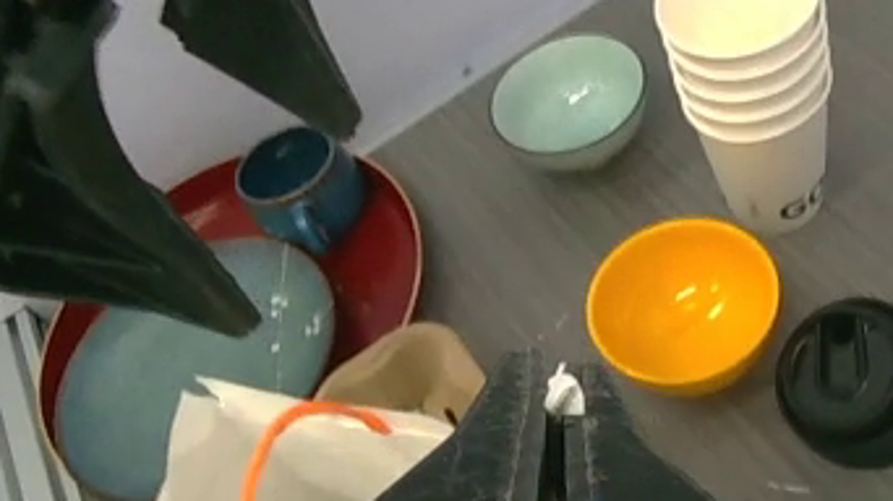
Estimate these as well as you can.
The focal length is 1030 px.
(1) Do you know how wide the cup near x=298, y=181 is? (Unit: cm)
Solution: 9.6 centimeters
(2) From the camera, how far is the round black plastic lid near x=862, y=377? (Unit: cm)
Solution: 53.9 centimeters
